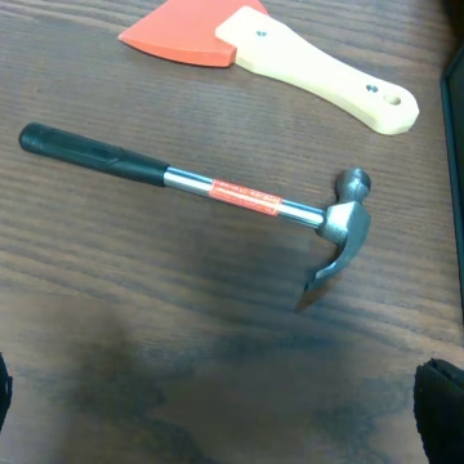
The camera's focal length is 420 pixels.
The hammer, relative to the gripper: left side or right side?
Right, that's it.
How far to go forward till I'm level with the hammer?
Close to 4.2 inches.
